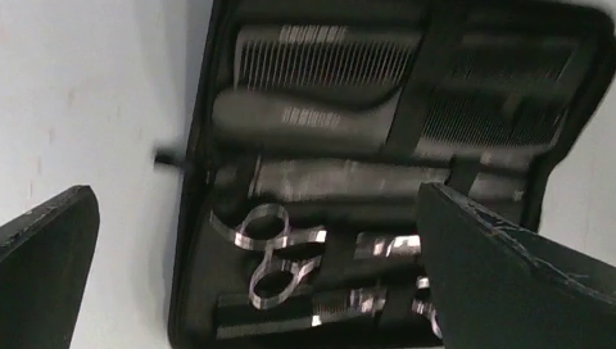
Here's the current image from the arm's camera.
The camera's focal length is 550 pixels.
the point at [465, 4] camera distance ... 26 cm.
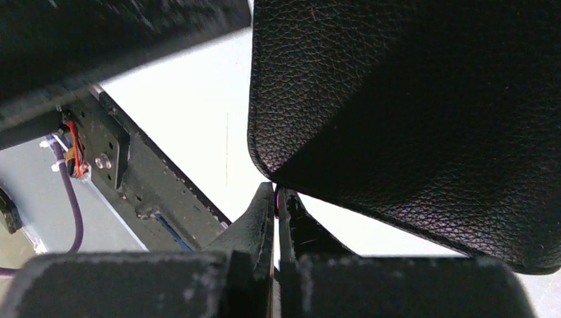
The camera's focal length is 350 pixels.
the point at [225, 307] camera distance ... 3 cm.
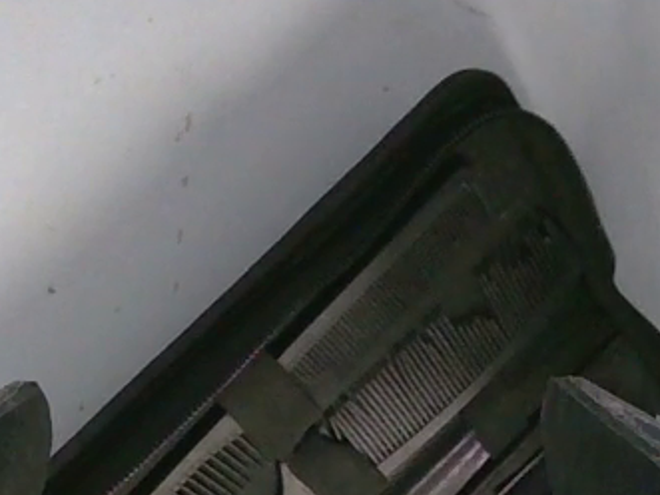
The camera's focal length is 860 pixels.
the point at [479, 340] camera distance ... 27 cm.
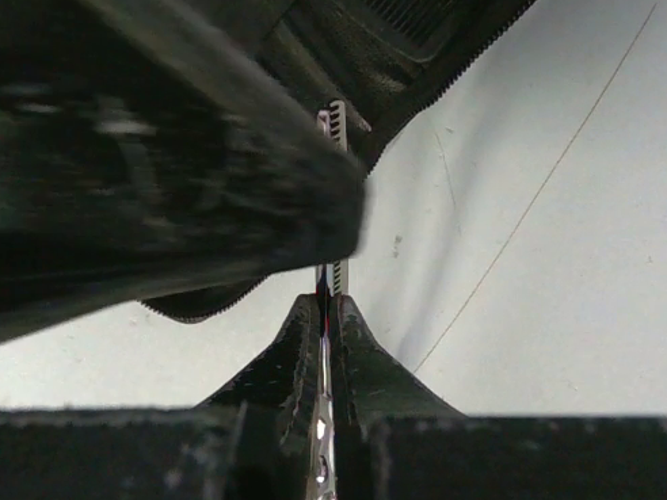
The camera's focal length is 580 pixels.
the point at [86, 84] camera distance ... 5 cm.
